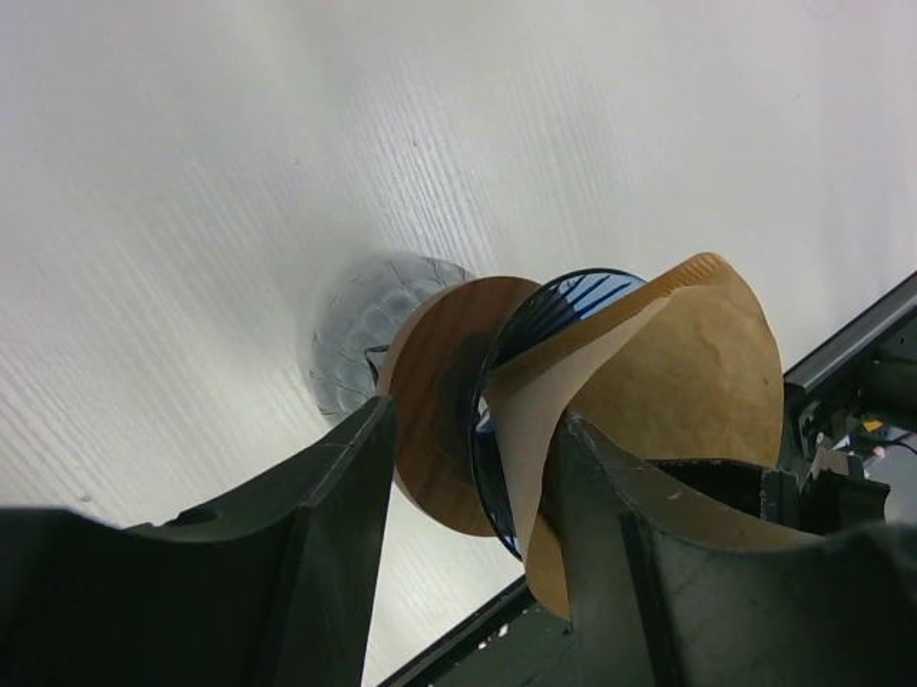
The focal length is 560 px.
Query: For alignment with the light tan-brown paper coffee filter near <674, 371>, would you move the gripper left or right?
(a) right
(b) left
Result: (a)
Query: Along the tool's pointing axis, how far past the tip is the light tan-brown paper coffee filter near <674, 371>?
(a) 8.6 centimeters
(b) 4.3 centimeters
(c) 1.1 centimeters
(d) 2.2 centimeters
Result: (d)
